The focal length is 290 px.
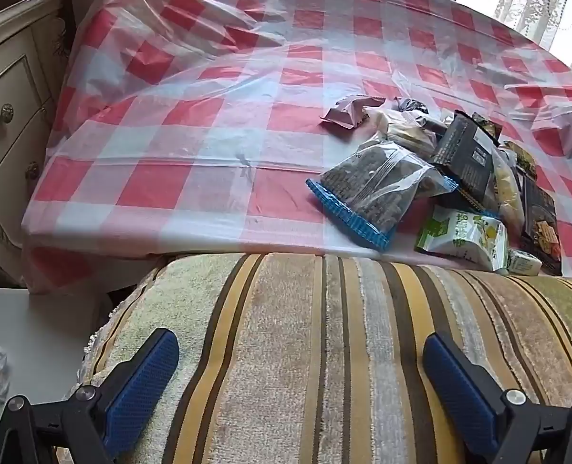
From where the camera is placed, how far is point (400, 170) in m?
0.204

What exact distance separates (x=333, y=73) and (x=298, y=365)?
0.400 metres

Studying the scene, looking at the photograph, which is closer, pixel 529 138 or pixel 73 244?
pixel 73 244

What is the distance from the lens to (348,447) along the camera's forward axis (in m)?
0.074

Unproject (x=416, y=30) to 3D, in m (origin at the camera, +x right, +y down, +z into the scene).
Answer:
(0.254, -0.413, 0.448)

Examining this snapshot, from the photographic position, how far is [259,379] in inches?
3.81

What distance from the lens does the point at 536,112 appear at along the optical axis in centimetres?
37.2

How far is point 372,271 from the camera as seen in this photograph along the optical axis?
0.492 ft

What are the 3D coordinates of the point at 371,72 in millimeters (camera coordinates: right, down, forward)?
(130, -252, 398)

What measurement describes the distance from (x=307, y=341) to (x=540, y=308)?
13.6cm

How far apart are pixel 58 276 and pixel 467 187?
38.5cm

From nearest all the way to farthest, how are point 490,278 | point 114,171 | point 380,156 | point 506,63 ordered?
1. point 490,278
2. point 380,156
3. point 114,171
4. point 506,63

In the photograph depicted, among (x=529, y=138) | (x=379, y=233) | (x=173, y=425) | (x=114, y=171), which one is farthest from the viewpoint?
(x=529, y=138)

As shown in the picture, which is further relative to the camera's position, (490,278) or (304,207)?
(304,207)

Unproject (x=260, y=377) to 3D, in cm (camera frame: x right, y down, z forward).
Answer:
(-1.0, 5.3, 9.7)

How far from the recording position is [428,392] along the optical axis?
8.9cm

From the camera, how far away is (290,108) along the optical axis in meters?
0.309

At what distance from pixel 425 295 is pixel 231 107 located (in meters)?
0.274

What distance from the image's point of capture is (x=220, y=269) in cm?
15.8

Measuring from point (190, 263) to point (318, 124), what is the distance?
0.657 feet

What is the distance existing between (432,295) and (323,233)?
0.315 ft

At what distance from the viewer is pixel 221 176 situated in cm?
23.9

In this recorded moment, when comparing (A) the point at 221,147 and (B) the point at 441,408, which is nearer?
(B) the point at 441,408
